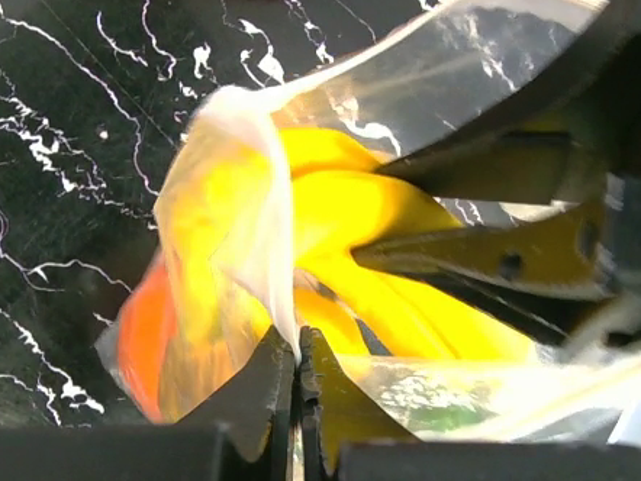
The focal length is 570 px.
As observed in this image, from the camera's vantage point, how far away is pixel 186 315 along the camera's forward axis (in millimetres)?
175

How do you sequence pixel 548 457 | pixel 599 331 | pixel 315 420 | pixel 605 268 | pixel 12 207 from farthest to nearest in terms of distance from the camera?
pixel 12 207 > pixel 599 331 > pixel 605 268 > pixel 315 420 > pixel 548 457

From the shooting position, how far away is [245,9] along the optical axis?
0.383 metres

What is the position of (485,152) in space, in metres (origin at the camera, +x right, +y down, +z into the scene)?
(0.050, -0.026, 0.174)

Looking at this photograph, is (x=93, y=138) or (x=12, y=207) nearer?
(x=12, y=207)

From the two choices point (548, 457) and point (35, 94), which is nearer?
point (548, 457)

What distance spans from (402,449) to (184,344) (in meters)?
0.149

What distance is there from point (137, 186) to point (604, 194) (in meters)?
0.280

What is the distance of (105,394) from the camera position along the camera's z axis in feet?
1.038

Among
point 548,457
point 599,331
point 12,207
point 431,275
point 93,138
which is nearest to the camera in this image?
point 548,457

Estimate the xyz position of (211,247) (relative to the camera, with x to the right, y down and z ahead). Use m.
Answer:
(-0.034, 0.002, 0.175)

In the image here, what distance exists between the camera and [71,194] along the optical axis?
0.321 m

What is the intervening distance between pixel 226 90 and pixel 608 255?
304 millimetres

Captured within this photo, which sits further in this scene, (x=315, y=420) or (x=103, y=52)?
(x=103, y=52)

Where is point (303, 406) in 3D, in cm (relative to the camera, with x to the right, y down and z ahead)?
(-0.3, 2.9, 9.6)

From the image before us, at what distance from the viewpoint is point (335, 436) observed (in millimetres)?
78

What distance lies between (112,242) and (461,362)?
0.706ft

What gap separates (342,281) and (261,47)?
233 mm

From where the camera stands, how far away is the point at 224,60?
0.372 m

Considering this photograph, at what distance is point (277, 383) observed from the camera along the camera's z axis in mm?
102

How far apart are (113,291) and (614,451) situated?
0.323 metres

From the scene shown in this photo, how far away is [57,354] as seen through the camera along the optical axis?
1.011 feet

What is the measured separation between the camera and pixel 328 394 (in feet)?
0.317
